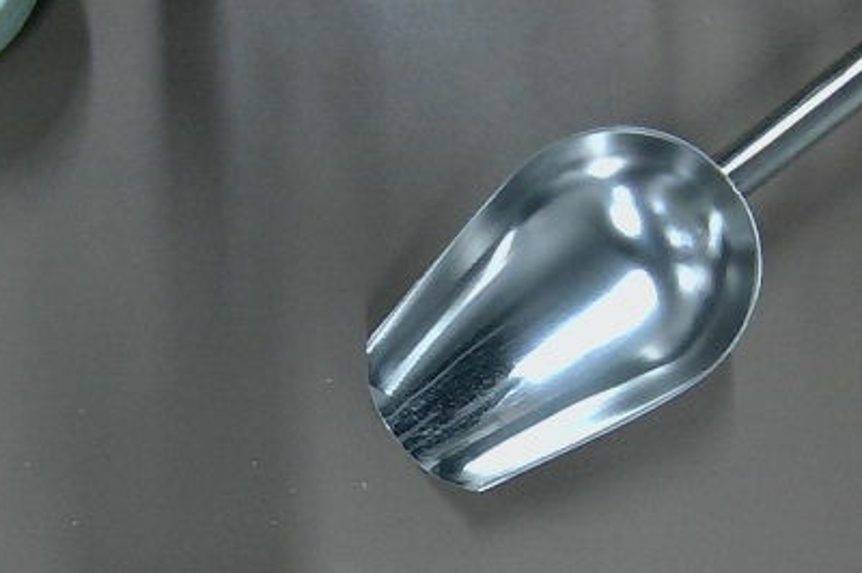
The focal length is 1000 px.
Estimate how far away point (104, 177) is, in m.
0.397
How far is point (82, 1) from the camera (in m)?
0.402
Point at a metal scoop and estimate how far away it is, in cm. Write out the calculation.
Location: (598, 289)
Opposite edges: (591, 131), (756, 295)
Span in the image = sqrt((756 - 591)^2 + (295 - 131)^2) = 233 px
True span: about 8.1 cm
Depth = focal length * true span / span in the image = 1000 * 8.1 / 233 = 34.8 cm
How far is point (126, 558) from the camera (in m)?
0.389
